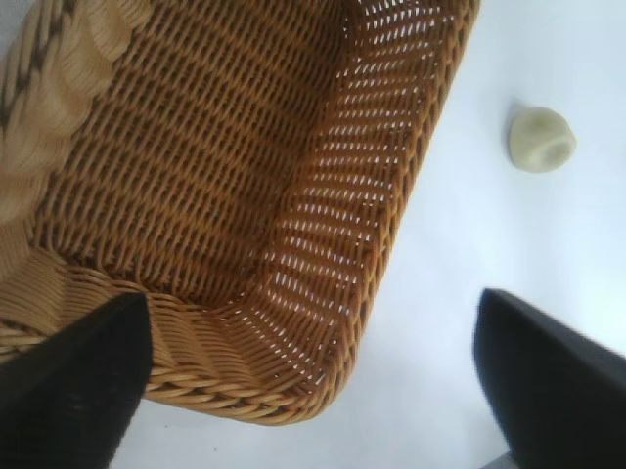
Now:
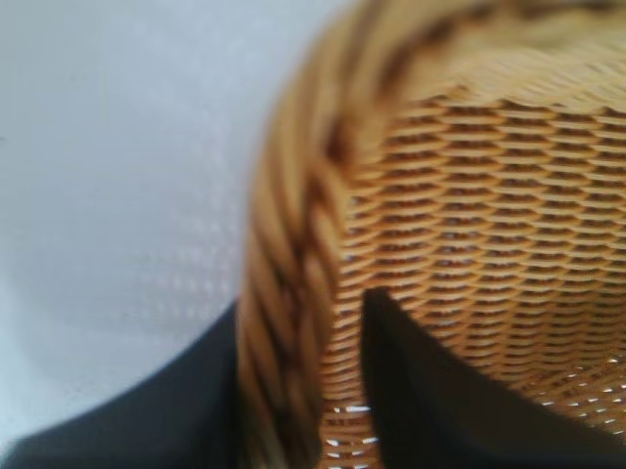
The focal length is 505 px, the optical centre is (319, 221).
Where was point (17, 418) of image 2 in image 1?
out of view
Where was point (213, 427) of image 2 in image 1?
on the gripper
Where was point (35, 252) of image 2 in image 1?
out of view
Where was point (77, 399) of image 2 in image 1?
out of view
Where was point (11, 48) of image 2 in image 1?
out of view
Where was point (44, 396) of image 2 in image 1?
out of view
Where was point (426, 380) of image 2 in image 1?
on the gripper
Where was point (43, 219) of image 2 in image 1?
out of view
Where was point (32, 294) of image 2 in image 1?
out of view
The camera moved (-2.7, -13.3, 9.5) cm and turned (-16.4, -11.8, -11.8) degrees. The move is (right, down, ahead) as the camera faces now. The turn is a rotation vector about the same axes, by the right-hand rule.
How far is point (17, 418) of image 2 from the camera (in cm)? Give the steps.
Same point in image 1: out of view, so can't triangulate
Depth ≈ 17.3 cm
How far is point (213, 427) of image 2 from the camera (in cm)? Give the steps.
Same point in image 1: it moves with the camera, so can't triangulate
Depth ≈ 6.5 cm
